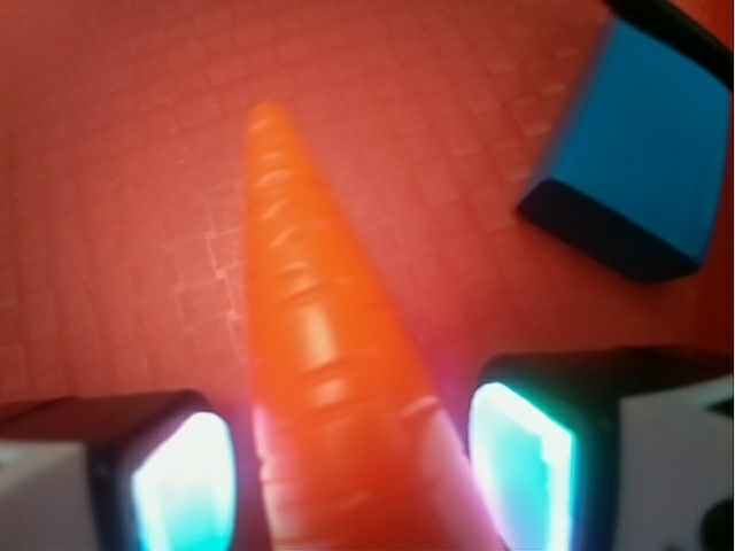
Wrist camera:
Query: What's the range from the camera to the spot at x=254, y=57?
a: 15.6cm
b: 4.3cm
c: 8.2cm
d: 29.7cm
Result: c
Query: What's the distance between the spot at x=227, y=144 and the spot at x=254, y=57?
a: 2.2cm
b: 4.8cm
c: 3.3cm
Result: a
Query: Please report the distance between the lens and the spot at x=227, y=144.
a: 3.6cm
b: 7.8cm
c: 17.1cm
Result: b
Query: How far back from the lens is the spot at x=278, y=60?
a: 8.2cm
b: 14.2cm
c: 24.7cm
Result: a
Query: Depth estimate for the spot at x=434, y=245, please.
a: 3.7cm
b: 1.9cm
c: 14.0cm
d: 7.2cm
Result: d
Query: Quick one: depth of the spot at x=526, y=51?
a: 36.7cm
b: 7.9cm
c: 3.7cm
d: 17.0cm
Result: b
